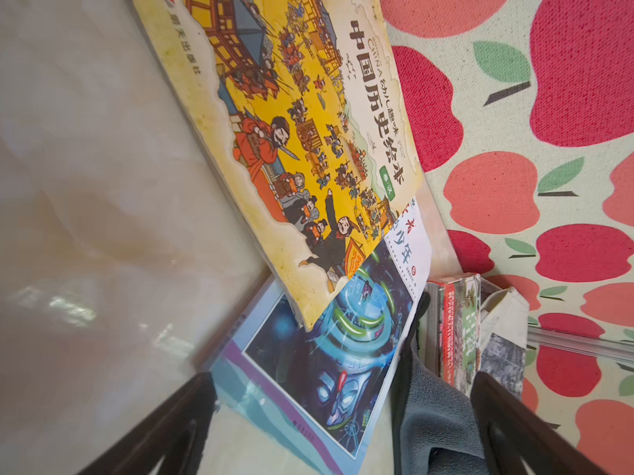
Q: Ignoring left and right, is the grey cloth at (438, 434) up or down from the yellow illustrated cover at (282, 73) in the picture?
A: Down
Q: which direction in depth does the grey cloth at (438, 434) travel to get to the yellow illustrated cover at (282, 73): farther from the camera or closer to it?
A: Closer
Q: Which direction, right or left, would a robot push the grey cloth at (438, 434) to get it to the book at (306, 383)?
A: Left
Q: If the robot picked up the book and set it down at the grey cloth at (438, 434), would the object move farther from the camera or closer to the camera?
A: Farther
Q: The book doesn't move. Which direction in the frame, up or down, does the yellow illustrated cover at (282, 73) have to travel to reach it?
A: Down
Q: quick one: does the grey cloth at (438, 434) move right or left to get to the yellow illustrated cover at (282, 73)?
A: Left
